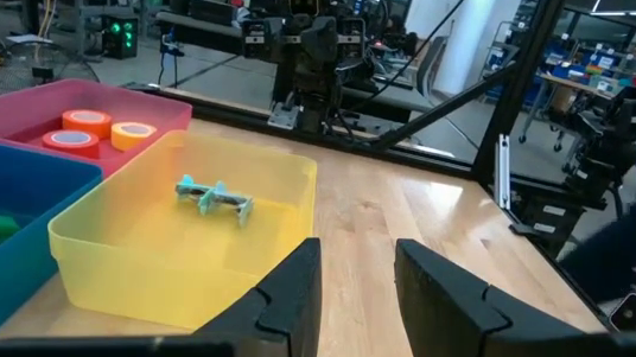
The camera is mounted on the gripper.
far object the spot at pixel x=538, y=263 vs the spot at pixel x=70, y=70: The spot at pixel x=70, y=70
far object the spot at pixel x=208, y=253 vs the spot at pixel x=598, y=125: The spot at pixel x=598, y=125
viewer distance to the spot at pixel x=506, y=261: 0.497 m
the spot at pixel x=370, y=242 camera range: 0.466 m
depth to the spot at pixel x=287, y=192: 0.493 m
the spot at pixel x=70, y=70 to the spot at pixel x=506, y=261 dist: 2.620 m
